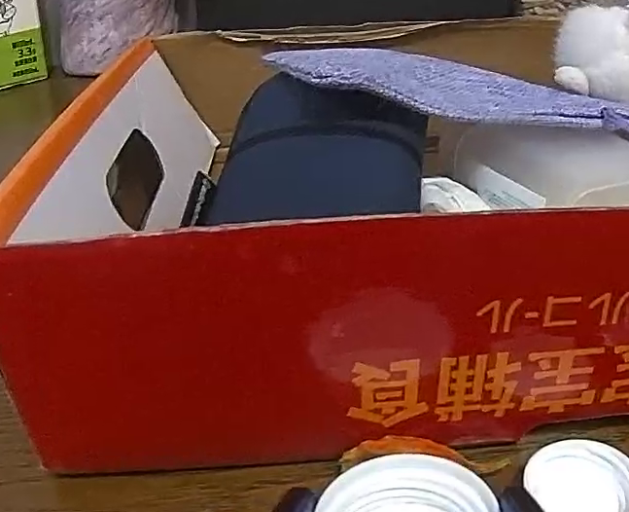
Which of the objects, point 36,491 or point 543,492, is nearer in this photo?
point 543,492

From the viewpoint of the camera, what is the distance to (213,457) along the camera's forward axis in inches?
7.21

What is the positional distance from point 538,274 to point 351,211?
0.215 feet

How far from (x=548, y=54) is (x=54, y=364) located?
292 mm

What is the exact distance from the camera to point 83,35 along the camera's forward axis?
58.8cm

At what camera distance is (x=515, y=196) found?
248 millimetres

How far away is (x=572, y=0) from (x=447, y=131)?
381 mm

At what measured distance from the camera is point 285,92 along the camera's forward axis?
0.266m

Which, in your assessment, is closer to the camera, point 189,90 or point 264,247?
point 264,247

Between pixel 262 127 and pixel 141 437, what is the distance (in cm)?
11.8

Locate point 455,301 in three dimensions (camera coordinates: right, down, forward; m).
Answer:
(0.031, 0.010, 0.157)

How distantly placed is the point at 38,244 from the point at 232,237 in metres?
0.043

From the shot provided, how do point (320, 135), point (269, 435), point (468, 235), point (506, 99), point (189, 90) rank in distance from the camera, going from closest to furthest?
point (468, 235) → point (269, 435) → point (320, 135) → point (506, 99) → point (189, 90)

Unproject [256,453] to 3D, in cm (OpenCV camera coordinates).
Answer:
(-1.6, 5.0, 18.2)

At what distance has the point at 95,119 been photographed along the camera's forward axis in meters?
0.250

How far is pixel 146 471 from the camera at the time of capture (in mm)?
189

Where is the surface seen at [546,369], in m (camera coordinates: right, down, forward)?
(0.056, 0.027, 0.169)

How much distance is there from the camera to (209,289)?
155 mm

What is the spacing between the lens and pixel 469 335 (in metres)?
0.163

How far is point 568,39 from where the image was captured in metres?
0.289

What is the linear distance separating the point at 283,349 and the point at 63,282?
5.2cm

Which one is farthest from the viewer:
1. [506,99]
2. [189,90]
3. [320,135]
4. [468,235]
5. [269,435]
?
[189,90]

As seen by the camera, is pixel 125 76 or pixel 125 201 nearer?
pixel 125 201
